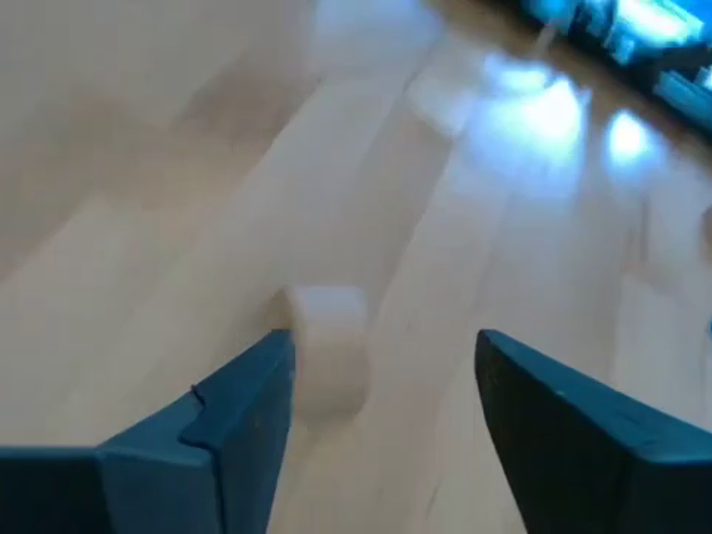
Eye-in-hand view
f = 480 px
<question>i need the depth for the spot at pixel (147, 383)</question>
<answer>0.191 m</answer>
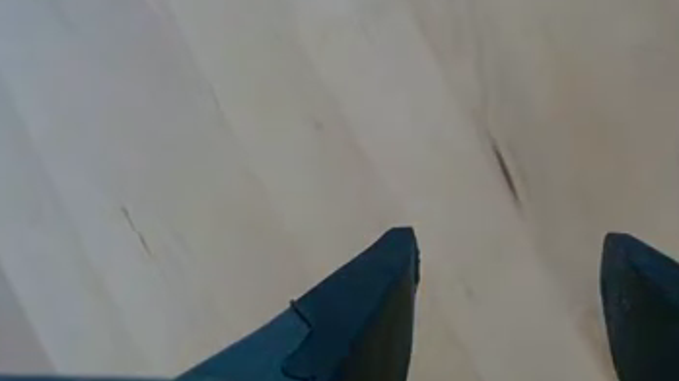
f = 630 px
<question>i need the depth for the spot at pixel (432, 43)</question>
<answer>0.260 m</answer>
